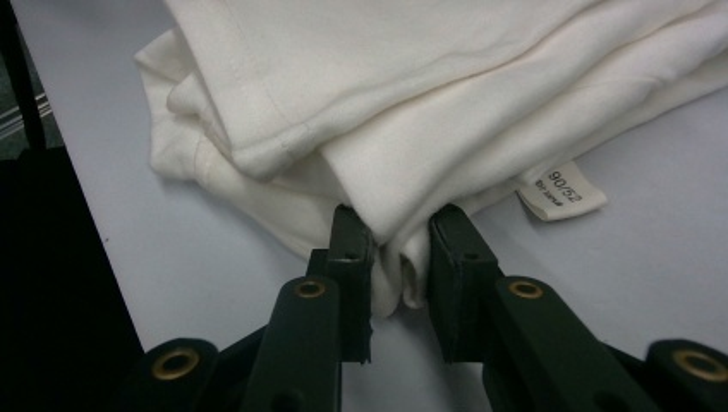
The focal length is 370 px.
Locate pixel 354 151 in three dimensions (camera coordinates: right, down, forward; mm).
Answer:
(-2, -13, 91)

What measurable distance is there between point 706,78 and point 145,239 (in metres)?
0.184

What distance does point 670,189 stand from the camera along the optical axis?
117 millimetres

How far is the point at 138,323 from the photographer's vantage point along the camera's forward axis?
0.113 meters

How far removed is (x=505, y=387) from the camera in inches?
2.37

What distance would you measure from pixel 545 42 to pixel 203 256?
12.2cm

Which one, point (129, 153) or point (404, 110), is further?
point (129, 153)

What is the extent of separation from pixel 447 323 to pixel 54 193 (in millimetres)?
277

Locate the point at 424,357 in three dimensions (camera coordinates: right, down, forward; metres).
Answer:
(0.017, 0.042, 0.101)

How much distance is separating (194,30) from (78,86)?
0.099 metres

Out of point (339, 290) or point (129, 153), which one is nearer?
point (339, 290)

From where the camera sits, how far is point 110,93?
0.519ft

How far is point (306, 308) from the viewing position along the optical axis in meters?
0.063

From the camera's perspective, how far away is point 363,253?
7.6 cm

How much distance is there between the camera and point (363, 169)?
9.0 centimetres

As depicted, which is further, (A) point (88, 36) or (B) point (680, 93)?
(A) point (88, 36)

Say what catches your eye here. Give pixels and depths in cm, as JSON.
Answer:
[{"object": "white fabric", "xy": [404, 213], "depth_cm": 9.0}, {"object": "small sewn label", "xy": [564, 189], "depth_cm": 9.7}]

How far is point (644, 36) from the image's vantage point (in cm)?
10.3
